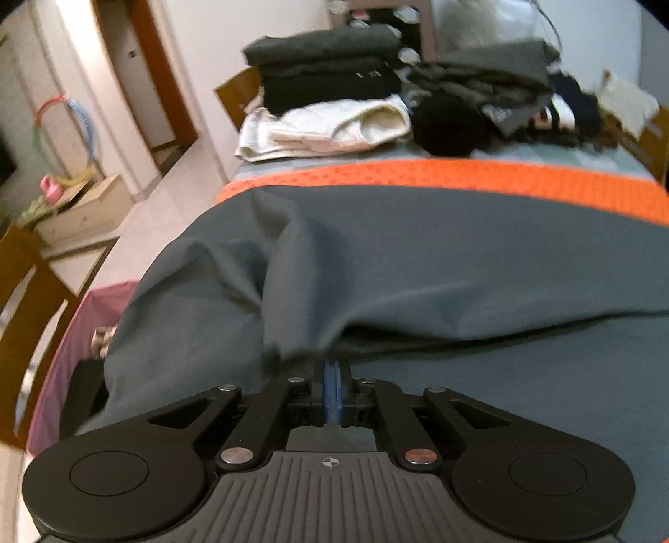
Is the distance from the camera to pixel (234, 108) greater than the distance to pixel (450, 95)? Write 1 for yes and 0 for no. -> 1
How far is pixel (126, 188) beyond pixel (368, 116) as seen from the camera? -> 1838 millimetres
How far into the scene is pixel (317, 102), counting from the camera? -> 457 millimetres
how far is it pixel (126, 188) to pixel (317, 102) -> 2601 millimetres
depth of pixel (324, 137) -> 414 millimetres
